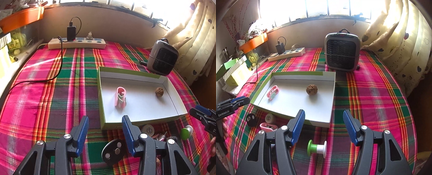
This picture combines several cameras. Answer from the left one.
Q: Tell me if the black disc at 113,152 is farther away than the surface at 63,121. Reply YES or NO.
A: NO.
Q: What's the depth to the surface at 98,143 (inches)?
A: Roughly 5.6 inches.
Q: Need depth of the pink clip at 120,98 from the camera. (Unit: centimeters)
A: Roughly 20.5 centimeters.
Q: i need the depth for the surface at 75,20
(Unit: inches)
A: Roughly 16.1 inches.
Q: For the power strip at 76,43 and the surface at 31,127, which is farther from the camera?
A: The power strip at 76,43.
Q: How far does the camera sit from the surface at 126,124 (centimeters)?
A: Roughly 9.6 centimeters.
